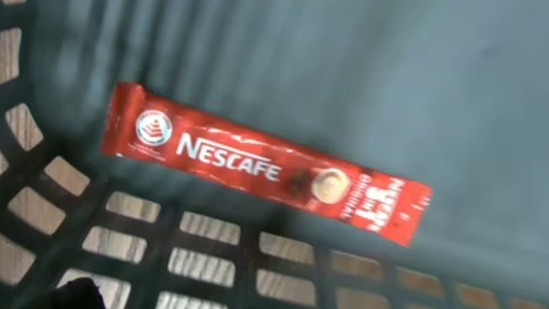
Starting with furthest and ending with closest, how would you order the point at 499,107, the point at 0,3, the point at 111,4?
the point at 499,107 > the point at 111,4 > the point at 0,3

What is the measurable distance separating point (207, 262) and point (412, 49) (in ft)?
0.41

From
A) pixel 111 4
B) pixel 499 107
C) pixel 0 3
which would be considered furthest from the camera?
pixel 499 107

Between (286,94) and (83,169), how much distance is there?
0.09 metres

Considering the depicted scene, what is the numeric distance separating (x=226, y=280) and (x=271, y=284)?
0.062 ft

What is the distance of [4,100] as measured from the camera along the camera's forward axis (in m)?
0.17

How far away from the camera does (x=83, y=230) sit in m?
0.18

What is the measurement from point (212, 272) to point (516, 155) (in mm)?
157

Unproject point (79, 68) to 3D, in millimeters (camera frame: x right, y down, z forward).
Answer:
(-79, -36, 195)

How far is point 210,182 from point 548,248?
191 millimetres

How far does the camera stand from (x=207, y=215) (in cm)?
20.9

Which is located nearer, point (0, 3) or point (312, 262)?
point (0, 3)

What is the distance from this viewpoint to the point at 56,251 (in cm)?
16.4

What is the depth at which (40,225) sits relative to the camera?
16.8cm

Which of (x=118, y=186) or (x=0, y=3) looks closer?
(x=0, y=3)

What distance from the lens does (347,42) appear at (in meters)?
0.19

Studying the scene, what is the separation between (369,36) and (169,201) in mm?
114

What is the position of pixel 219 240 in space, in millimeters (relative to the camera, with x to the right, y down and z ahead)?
(-23, 37, 200)

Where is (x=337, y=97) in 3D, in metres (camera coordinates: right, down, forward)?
(0.029, -0.026, 0.203)

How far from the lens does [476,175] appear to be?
0.22m

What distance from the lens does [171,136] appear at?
199 mm

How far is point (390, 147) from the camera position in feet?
0.70

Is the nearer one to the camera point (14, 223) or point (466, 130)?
point (14, 223)
